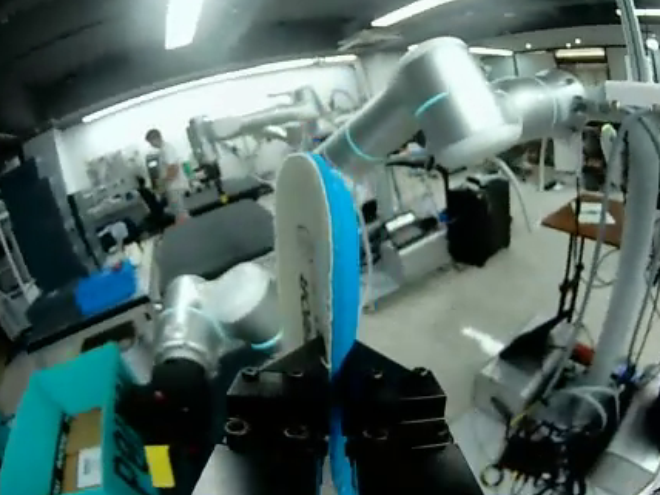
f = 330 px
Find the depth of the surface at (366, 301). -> 2.02 m
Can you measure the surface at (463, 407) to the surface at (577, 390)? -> 0.51 m
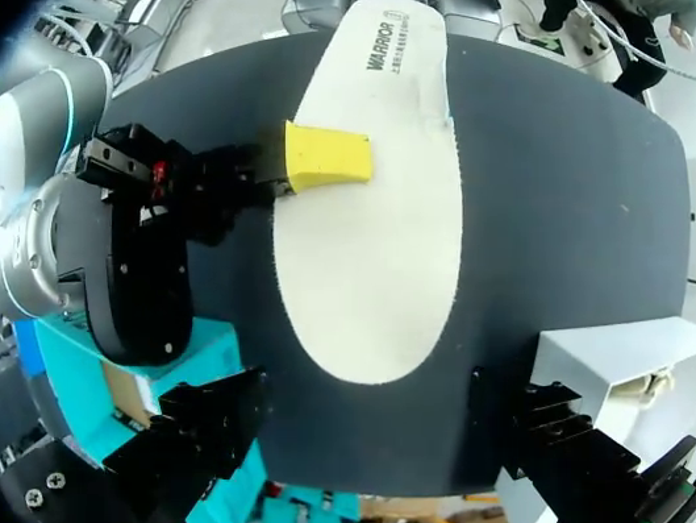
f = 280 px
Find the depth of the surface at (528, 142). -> 0.25 m
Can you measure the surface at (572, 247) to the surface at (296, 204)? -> 0.33 m
